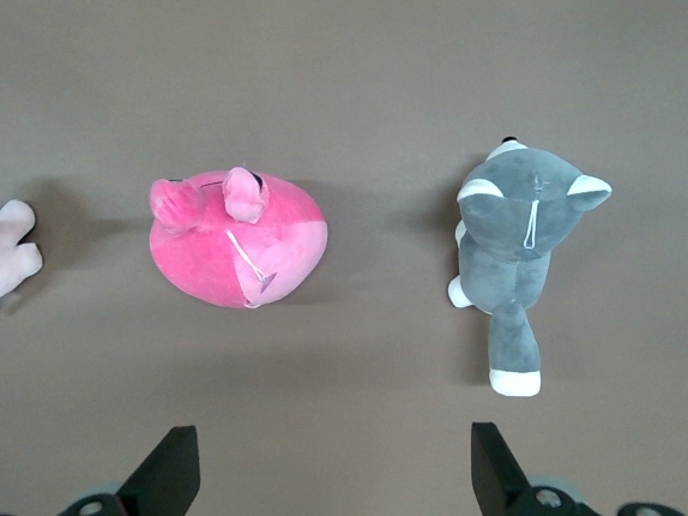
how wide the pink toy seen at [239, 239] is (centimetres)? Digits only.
18.6
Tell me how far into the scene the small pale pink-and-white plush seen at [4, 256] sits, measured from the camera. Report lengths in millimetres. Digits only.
545
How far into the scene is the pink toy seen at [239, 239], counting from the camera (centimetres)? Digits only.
43.1
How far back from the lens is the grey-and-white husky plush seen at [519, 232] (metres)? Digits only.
0.436
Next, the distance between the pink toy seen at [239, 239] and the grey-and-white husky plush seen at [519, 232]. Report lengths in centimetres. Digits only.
26.2
